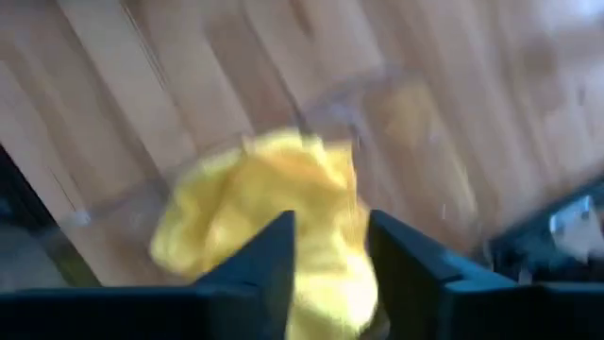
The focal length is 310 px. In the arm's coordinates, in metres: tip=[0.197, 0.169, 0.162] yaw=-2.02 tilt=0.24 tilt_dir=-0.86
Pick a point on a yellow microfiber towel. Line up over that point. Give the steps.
Yellow microfiber towel: pixel (286, 174)
Where the gripper would land: (306, 173)
Offset right in the image ≈ -0.015 m
Offset up in the image ≈ -0.001 m
Image right, in the arm's axes = (cos(yaw), sin(yaw)) = (cos(-2.02), sin(-2.02)) = (-0.434, -0.901)
Image up, in the arm's axes = (-sin(yaw), cos(yaw)) = (0.901, -0.434)
Move = offset right × image right + offset up × image up = -0.015 × (-0.434, -0.901) + (-0.001) × (0.901, -0.434) = (0.006, 0.014) m
New position = tip + move = (0.197, 0.169) + (0.006, 0.014) = (0.203, 0.183) m
Distance to move = √(0.006² + 0.014²) = 0.015 m
Already lined up (within 0.02 m)? 0.015 < 0.02, so yes
